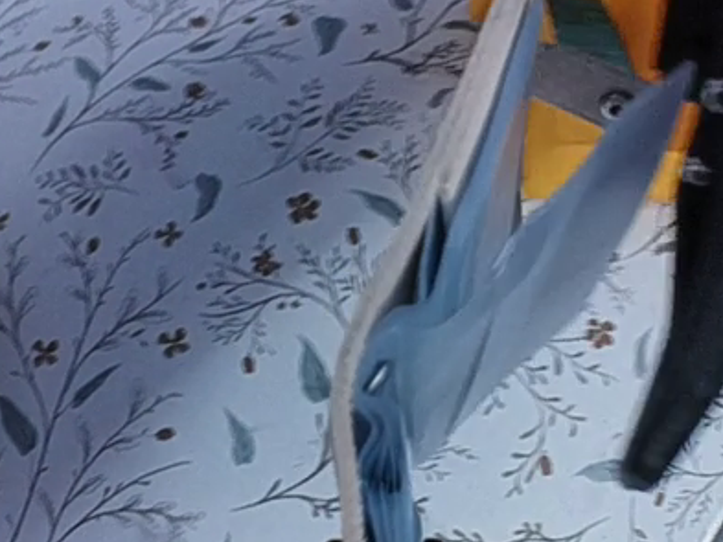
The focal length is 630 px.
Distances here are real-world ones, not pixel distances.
The Euclidean distance from pixel [240, 517] to pixel [240, 46] measures 0.254 metres.
Pixel [129, 0] sits 0.346 metres from the camera.
Pixel [201, 320] lies at roughly 0.284 metres from the camera.
In the comparison between pixel [240, 517] and pixel [45, 114], the closer to the camera is pixel [240, 517].
The actual distance between pixel [201, 320] and pixel [324, 30] is close to 0.192 metres.
The straight-line distance between pixel [45, 114] and pixel [681, 508] is 0.403 metres.
From where the picture was taken, pixel [681, 508] is about 0.285 metres away.
